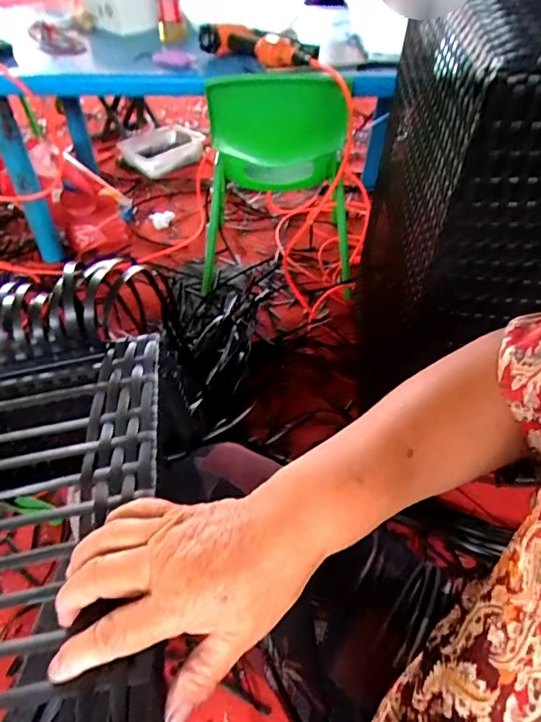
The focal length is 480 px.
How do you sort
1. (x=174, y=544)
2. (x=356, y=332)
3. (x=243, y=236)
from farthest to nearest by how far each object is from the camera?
1. (x=243, y=236)
2. (x=356, y=332)
3. (x=174, y=544)

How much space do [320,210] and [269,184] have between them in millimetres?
423

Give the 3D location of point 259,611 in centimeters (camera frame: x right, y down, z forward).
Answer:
(-0.6, 13.2, 25.2)

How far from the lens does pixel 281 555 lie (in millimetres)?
258

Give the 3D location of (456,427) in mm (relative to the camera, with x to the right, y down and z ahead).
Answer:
(118, 42, 302)

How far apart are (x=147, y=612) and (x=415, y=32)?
2.546 ft

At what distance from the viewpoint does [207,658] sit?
0.827 ft

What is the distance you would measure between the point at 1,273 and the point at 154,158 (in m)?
0.646

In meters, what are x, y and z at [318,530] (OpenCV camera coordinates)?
(0.027, 0.095, 0.266)

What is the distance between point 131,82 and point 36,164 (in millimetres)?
493

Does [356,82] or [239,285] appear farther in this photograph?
[239,285]

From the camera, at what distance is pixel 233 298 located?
117.6cm

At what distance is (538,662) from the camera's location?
0.202m

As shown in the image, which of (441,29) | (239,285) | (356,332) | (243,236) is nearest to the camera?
(441,29)

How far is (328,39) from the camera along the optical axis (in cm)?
114.4

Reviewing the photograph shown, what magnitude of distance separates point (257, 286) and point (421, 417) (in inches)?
38.19

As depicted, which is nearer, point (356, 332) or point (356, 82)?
point (356, 82)

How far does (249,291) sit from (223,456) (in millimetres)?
837

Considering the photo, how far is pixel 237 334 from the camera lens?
108.4 cm

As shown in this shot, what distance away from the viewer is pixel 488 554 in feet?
2.553

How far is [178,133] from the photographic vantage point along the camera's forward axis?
1.706m

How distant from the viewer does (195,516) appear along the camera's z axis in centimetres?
28.3

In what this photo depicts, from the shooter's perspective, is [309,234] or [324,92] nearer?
[324,92]
